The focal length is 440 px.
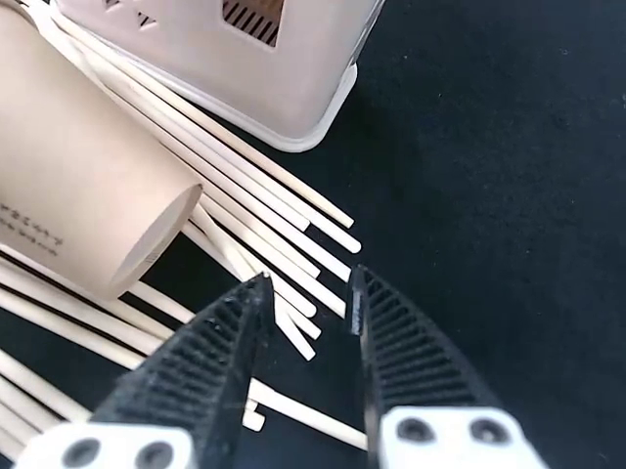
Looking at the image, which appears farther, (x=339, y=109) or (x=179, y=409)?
(x=339, y=109)

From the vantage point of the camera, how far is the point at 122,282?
0.472ft

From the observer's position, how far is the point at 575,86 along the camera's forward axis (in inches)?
10.24

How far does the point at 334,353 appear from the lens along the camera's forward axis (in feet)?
0.600

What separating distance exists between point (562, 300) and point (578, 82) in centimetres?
13.6

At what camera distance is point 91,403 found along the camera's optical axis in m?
0.161

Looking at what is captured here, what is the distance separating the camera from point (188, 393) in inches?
3.51

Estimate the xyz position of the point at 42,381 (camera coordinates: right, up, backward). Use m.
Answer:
(-0.095, -0.055, -0.160)

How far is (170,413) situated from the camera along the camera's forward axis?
8.4cm

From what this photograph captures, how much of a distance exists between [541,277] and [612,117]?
0.118 meters

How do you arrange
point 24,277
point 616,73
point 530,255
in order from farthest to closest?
point 616,73 > point 530,255 > point 24,277

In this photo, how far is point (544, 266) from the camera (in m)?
0.215

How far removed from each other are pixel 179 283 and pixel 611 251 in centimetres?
21.1

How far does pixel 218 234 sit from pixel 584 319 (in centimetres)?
17.4

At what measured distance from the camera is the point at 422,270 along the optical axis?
0.664 feet

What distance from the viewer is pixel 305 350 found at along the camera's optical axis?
18.0 cm

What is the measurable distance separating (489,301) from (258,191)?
116 mm

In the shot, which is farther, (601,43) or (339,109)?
(601,43)

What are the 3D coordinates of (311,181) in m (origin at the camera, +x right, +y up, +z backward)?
(0.002, 0.022, -0.207)

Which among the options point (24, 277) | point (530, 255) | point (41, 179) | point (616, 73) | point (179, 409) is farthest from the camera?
point (616, 73)

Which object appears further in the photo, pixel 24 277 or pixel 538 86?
pixel 538 86

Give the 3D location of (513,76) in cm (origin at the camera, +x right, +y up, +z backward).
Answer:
(11.7, 8.6, -25.3)
